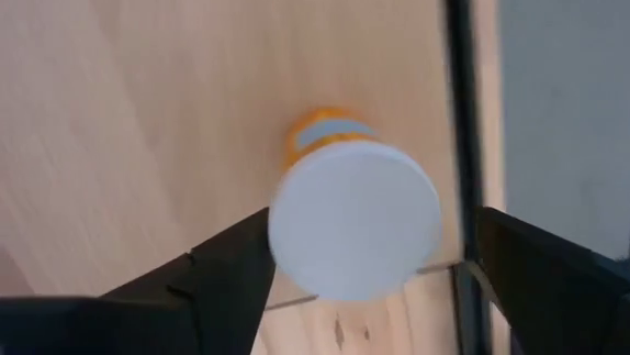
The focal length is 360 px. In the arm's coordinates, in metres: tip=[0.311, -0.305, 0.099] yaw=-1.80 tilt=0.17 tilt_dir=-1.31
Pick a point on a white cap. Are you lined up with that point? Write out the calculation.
White cap: at (355, 219)
Where the gripper would land: (382, 220)
Error right in the picture ≈ -0.011 m
Error up in the picture ≈ 0.006 m
Picture right, in the arm's axes = (cos(yaw), sin(yaw)) = (cos(-1.80), sin(-1.80)) = (-0.227, -0.974)
Picture up, in the arm's axes = (-sin(yaw), cos(yaw)) = (0.974, -0.227)
Move = error right × picture right + error up × picture up = -0.011 × (-0.227, -0.974) + 0.006 × (0.974, -0.227) = (0.008, 0.009) m
Goal = tip + move = (0.311, -0.305) + (0.008, 0.009) = (0.319, -0.296) m
Distance to move = √(0.008² + 0.009²) = 0.012 m
Lined up (within 0.02 m)? 0.012 < 0.02, so yes
